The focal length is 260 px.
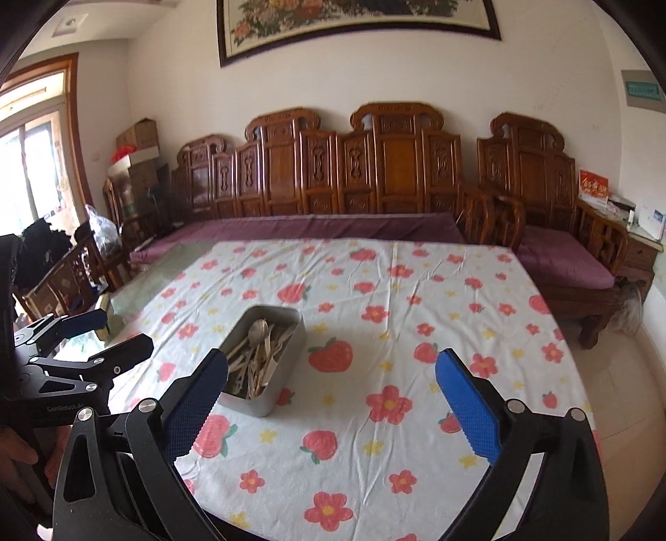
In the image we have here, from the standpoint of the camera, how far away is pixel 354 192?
1387 millimetres

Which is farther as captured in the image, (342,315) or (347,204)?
(347,204)

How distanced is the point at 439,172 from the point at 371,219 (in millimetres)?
471

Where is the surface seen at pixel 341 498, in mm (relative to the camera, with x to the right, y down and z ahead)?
(13, 267, 230)

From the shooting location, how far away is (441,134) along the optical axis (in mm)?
1131

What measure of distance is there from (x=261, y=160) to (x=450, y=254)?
1311 mm

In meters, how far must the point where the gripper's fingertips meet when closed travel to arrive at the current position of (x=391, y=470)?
0.254

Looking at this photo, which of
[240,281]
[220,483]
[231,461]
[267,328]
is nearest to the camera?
[220,483]

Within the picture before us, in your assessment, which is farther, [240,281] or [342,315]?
[240,281]

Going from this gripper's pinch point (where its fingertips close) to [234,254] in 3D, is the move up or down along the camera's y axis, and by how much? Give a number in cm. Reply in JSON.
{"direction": "up", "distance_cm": 12.8}

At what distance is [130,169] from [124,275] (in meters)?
0.831

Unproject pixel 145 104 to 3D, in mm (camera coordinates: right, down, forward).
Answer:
(-1720, -1633, 1456)

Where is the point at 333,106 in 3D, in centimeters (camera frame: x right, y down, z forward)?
(1.0, -102.4, 125.8)

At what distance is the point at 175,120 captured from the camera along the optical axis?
1.507m

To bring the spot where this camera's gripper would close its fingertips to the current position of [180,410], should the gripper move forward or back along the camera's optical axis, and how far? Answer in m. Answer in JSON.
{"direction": "back", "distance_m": 0.057}

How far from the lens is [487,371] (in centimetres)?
35.7

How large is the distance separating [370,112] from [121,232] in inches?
70.41

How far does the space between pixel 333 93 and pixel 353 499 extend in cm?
168.5

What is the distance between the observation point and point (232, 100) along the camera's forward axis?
1356 millimetres

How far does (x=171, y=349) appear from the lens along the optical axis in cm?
47.8

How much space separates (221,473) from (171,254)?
0.971m

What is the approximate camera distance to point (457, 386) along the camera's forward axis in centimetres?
9.5

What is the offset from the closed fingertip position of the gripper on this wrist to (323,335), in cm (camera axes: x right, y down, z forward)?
(-1.7, 6.9, 35.9)

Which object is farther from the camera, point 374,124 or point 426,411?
point 374,124

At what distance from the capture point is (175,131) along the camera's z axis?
1559mm

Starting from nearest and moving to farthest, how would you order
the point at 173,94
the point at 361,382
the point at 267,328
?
the point at 361,382, the point at 267,328, the point at 173,94

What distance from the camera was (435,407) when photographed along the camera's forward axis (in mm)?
327
